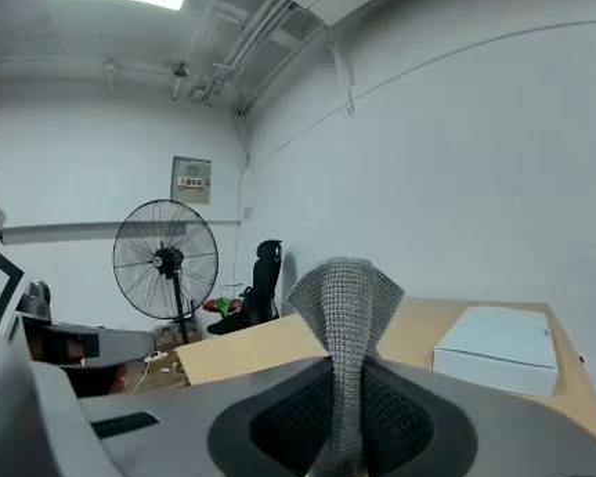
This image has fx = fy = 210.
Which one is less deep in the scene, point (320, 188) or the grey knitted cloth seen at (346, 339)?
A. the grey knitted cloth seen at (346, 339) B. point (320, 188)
A

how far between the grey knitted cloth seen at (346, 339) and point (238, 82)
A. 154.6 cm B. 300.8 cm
B

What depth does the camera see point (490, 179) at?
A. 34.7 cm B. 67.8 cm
B

